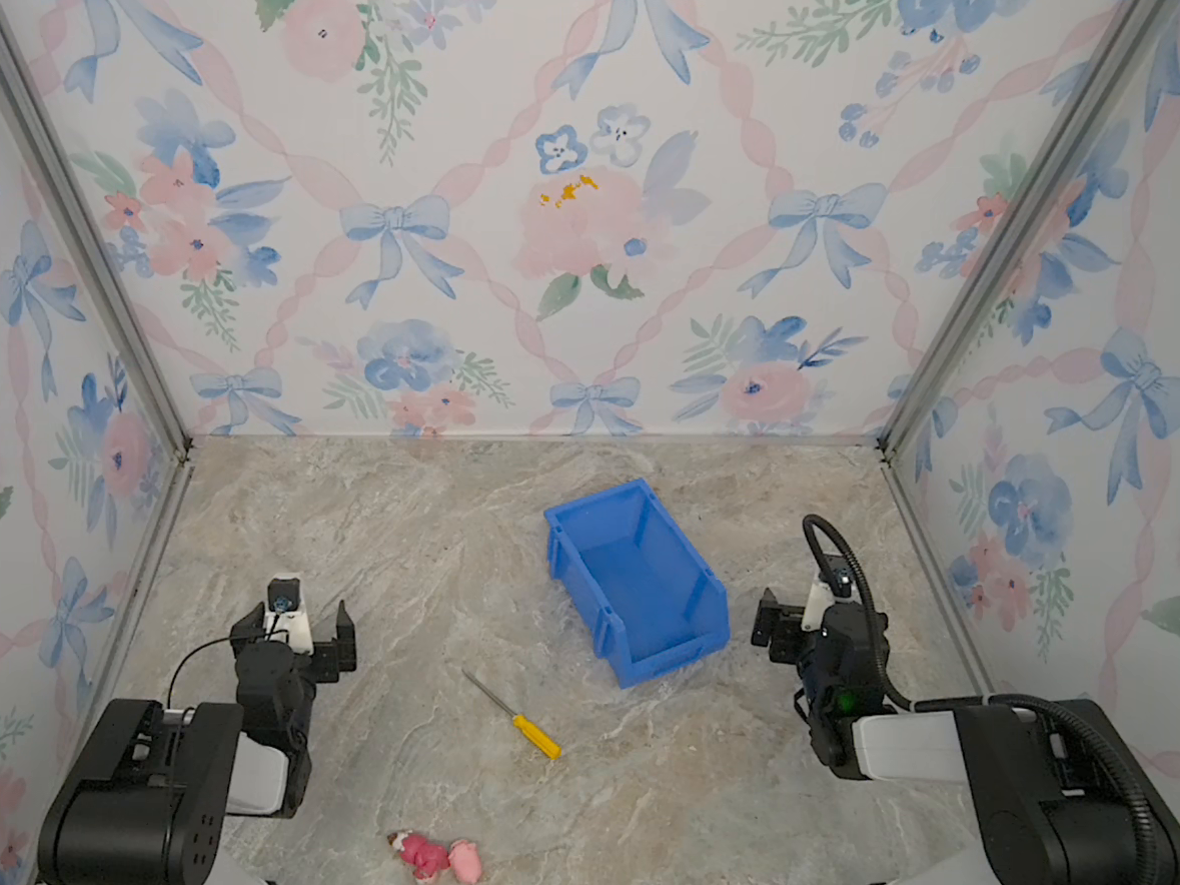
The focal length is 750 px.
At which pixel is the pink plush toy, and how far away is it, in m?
(425, 859), 0.793 m
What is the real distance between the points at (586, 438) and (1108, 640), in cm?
72.5
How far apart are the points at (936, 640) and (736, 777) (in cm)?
35.5
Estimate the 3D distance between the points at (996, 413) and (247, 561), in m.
1.064
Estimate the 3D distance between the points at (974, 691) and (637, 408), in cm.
61.2
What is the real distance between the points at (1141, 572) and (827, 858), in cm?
44.9
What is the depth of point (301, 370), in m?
1.153
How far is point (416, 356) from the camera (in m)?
1.140
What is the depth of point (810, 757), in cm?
90.0
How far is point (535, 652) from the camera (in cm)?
99.0
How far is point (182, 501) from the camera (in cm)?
116.1
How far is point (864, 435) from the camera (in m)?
1.256
